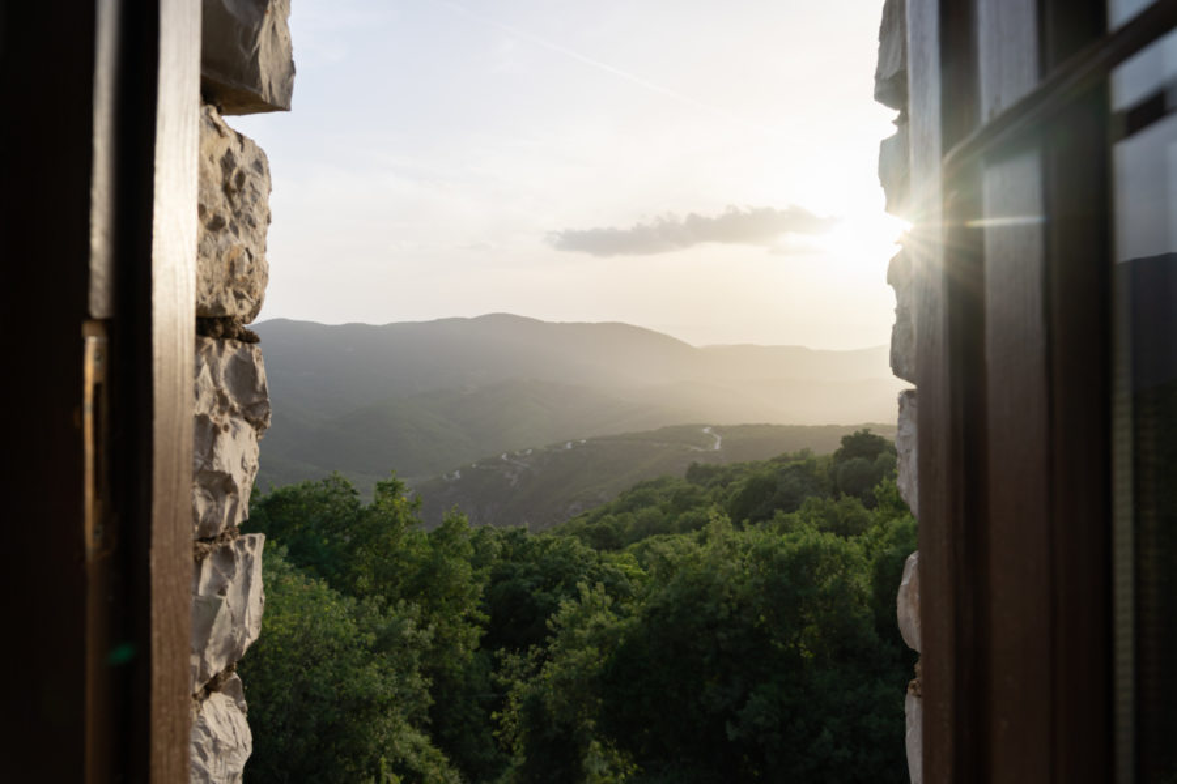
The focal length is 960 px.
**Can you tell how far the rough stone block located at (230, 224) is from the camera? (in cm) Just the number.**
92.3

